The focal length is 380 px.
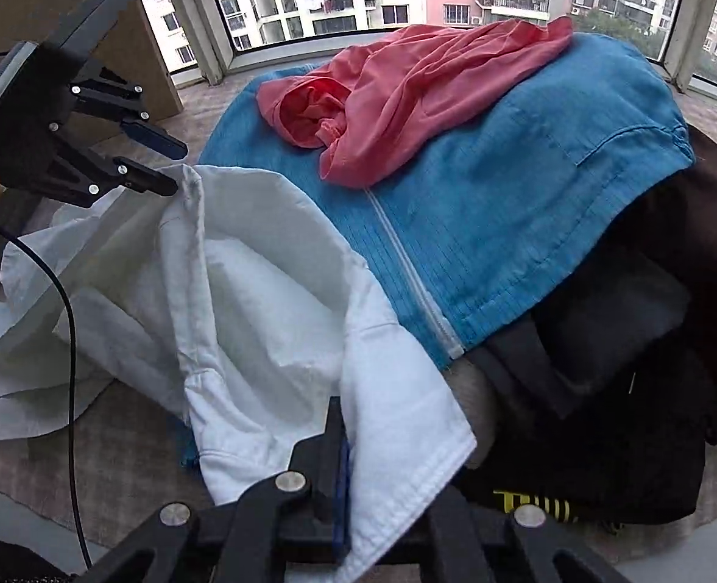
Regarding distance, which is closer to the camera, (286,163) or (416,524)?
(416,524)

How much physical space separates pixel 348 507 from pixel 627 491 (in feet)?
0.722

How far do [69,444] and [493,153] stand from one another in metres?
0.432

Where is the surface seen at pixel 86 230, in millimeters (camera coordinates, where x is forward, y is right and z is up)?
(198, -177, 42)

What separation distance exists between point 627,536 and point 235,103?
20.16 inches

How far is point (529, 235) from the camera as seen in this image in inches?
7.79

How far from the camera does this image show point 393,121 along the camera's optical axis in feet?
0.862

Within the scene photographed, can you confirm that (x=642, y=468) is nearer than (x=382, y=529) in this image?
No

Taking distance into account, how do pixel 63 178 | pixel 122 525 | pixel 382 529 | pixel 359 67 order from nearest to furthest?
pixel 382 529
pixel 63 178
pixel 122 525
pixel 359 67

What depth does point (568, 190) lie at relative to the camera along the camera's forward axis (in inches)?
7.08

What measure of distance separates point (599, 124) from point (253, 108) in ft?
0.918

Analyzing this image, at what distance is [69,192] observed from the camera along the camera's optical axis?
15.4cm

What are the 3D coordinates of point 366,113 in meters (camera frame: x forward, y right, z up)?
(0.270, 0.006, 0.138)

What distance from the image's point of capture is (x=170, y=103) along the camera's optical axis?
48.5 centimetres

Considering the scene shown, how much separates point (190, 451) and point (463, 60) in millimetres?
362

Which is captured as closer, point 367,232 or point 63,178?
point 63,178

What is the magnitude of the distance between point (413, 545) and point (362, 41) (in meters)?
0.634

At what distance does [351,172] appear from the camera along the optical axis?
0.865ft

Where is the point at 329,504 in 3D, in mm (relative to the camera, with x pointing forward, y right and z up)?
(73, -6, -46)

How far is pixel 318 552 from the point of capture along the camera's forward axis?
6.5cm

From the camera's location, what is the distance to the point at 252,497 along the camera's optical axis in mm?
73

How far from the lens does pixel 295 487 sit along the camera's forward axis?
77 mm

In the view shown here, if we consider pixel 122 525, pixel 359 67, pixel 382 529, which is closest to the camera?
pixel 382 529
